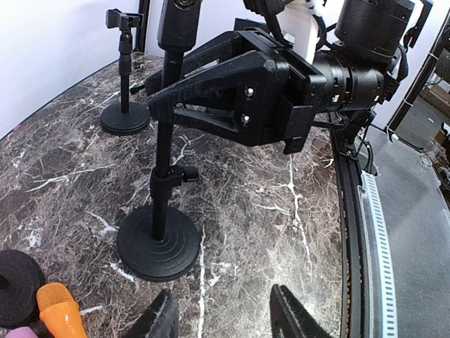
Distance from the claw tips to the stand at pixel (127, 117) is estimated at 447 mm.
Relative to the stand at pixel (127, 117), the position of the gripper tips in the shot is lower.
